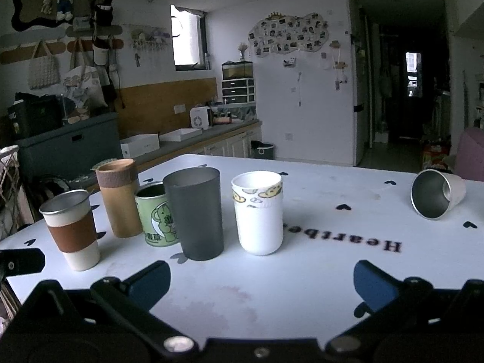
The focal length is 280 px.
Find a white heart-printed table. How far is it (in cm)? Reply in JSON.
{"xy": [335, 293], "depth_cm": 29.3}
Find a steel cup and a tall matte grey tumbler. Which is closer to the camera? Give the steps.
Steel cup: at (436, 195), depth ≈ 43.7 cm
Tall matte grey tumbler: at (193, 213), depth ≈ 34.1 cm
Depths: 34.1 < 43.7
Closer to the camera: tall matte grey tumbler
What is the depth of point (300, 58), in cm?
276.4
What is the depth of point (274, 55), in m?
2.877
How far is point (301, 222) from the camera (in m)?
0.452
